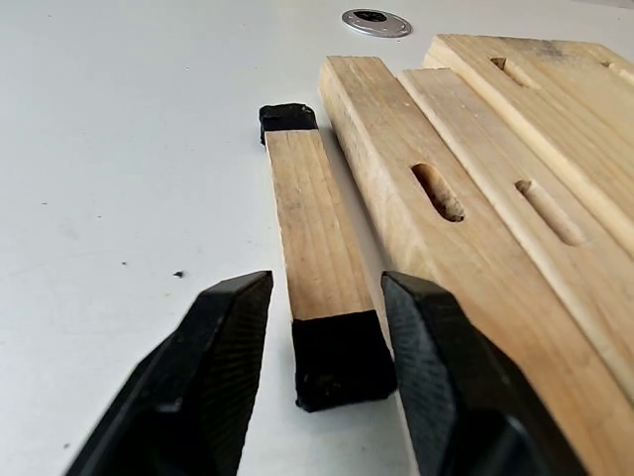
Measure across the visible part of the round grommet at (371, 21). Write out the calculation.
Real size ≈ 5.9 cm
Edge pixels: (342, 16), (412, 30)
Apparent size = sqrt((412 - 342)^2 + (30 - 16)^2) = 71 px
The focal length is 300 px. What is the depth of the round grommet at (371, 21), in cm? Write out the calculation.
Depth = focal length * real size / apparent size = 300 * 5.9 / 71 = 24.9 cm
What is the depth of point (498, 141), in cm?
12.7
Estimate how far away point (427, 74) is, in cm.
15.7
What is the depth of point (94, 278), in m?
0.102
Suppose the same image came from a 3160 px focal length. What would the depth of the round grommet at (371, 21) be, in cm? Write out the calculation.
Depth = focal length * real size / apparent size = 3160 * 5.9 / 71 = 262.6 cm
